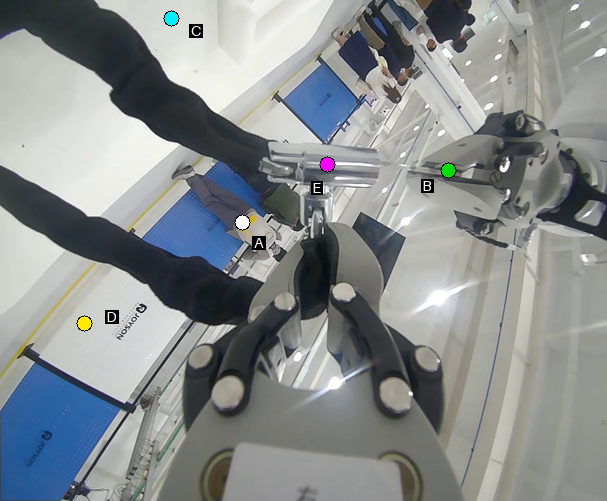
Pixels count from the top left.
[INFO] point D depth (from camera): 2.15 m
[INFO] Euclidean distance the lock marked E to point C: 0.31 m
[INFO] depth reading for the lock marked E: 0.10 m
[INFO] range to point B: 0.14 m
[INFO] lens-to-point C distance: 0.24 m
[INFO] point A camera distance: 2.35 m
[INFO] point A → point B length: 2.37 m
